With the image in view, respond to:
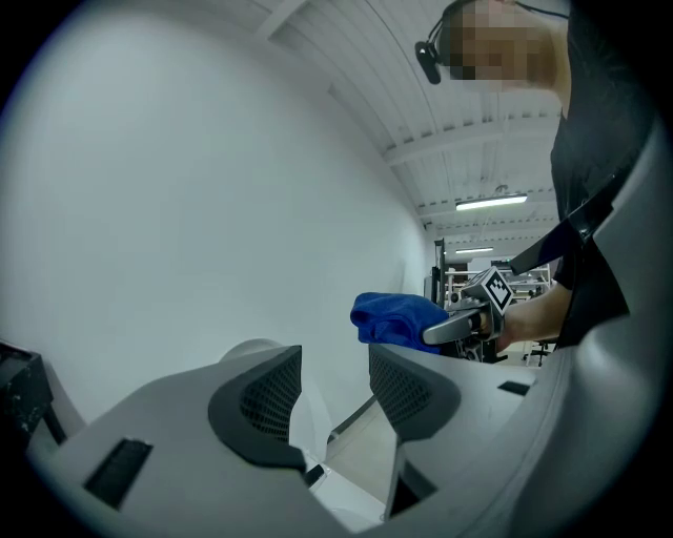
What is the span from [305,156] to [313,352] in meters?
0.79

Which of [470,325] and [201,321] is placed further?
[201,321]

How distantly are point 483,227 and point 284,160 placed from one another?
3.10m

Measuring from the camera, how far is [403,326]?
0.19 metres

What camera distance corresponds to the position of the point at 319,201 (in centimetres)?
62.8

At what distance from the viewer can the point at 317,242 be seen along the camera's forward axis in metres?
0.60

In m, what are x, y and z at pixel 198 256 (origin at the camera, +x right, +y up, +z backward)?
(-0.332, 0.022, -0.306)

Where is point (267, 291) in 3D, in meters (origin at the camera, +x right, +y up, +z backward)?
(-0.203, -0.074, -0.432)

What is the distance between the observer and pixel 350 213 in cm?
79.7

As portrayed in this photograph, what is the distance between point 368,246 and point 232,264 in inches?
28.00

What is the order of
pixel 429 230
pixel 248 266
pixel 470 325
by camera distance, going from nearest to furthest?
pixel 470 325 → pixel 248 266 → pixel 429 230

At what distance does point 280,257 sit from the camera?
475mm

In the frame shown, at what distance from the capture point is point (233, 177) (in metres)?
0.38

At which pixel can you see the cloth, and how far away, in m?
(398, 318), 0.187 m

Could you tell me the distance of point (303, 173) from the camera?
1.877ft

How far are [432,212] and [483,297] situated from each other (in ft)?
7.13

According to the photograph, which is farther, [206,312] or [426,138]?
[426,138]

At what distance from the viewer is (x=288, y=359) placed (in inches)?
3.69
